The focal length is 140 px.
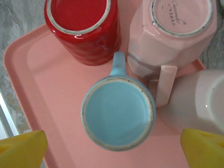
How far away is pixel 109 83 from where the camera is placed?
0.111 metres

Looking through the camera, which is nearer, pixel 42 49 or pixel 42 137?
pixel 42 137

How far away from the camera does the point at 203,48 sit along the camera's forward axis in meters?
0.117

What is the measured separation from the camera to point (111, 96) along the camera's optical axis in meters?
0.110

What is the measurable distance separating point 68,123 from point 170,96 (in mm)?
152

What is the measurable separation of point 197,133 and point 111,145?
2.33 inches

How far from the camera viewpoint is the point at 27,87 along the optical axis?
0.223 meters

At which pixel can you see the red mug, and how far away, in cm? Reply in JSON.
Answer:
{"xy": [82, 27], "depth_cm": 14.1}

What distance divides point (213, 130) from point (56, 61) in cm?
22.1

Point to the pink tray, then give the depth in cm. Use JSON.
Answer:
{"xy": [52, 105], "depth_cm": 21.6}

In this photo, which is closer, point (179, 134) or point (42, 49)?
point (179, 134)

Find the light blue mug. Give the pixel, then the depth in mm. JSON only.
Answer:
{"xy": [118, 115], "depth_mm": 108}

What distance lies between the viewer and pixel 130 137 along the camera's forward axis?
0.104 meters

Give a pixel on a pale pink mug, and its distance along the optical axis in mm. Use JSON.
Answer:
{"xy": [197, 105], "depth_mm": 111}

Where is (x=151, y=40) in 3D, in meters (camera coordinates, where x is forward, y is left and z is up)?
(0.112, -0.032, 0.036)

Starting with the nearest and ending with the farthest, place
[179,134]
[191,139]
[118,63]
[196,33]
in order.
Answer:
1. [191,139]
2. [196,33]
3. [118,63]
4. [179,134]

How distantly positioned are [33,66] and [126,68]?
15.5 centimetres

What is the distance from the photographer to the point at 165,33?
0.105m

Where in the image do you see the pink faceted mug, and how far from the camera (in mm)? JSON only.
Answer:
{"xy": [175, 31], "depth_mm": 105}

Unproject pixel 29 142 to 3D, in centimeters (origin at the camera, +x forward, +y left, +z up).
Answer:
(7.6, 4.7, -3.3)

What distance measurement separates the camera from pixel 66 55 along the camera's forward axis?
0.226m

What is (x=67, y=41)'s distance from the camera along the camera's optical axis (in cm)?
14.7
